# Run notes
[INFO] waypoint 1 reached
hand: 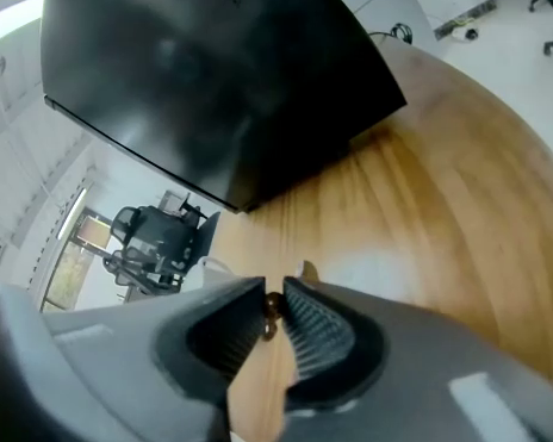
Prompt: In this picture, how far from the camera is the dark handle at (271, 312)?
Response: 110 mm

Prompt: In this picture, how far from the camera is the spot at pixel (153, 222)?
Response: 1489 mm

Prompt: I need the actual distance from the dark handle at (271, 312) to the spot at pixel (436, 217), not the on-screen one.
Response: 154 mm

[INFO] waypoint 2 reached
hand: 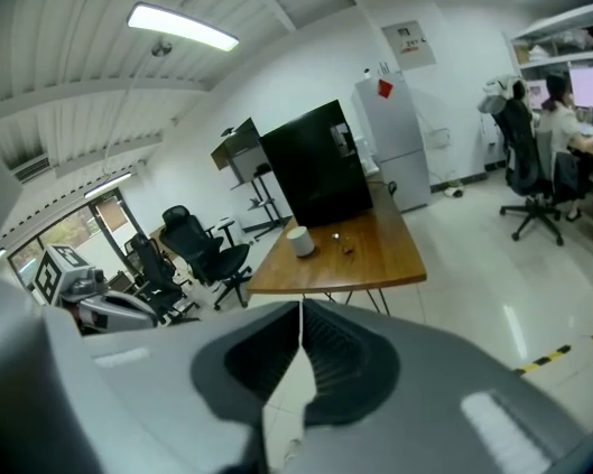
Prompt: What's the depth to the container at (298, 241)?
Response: 624 mm

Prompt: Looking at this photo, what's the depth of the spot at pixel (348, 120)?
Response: 1774 mm

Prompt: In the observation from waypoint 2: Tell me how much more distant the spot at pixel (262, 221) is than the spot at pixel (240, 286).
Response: 1244 mm

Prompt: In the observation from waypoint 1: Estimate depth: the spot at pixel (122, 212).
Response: 1268 mm

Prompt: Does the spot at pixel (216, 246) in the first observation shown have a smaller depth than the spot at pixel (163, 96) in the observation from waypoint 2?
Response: Yep

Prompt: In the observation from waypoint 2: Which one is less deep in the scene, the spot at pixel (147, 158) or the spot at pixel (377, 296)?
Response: The spot at pixel (377, 296)

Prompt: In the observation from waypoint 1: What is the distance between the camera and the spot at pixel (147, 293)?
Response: 1525 mm

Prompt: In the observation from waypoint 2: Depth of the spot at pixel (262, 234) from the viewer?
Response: 3020 mm

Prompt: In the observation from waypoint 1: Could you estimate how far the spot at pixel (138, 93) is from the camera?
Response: 156 mm

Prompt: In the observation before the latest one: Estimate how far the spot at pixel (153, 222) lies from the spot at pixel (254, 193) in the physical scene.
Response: 1607 mm

